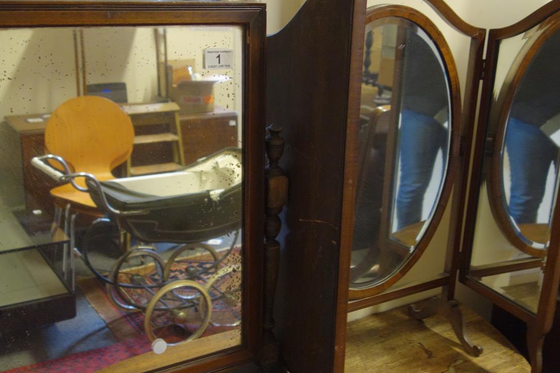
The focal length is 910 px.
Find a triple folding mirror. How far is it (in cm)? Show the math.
Pixel: (442, 140)
Opposite edges: (466, 349), (485, 30)
Size in the image = sqrt((485 - 466)**2 + (349 - 30)**2) = 320 px
Actual size ~ 50.0 cm
Depth = focal length * actual size / size in the image = 910 * 50.0 / 320 = 142.2 cm
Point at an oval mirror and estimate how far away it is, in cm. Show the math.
Pixel: (399, 146)
Opposite edges: (381, 291), (413, 10)
Size in the image = sqrt((413 - 381)**2 + (291 - 10)**2) = 283 px
Actual size ~ 43.1 cm
Depth = focal length * actual size / size in the image = 910 * 43.1 / 283 = 138.6 cm
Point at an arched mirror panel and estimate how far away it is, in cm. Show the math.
Pixel: (525, 155)
Opposite edges: (502, 295), (553, 13)
Size in the image = sqrt((553 - 502)**2 + (295 - 13)**2) = 287 px
Actual size ~ 46.2 cm
Depth = focal length * actual size / size in the image = 910 * 46.2 / 287 = 146.5 cm
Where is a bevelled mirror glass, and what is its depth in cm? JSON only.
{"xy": [96, 200], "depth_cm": 112.0}
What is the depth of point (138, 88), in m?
1.108
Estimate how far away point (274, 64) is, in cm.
120.9
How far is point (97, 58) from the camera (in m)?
1.083
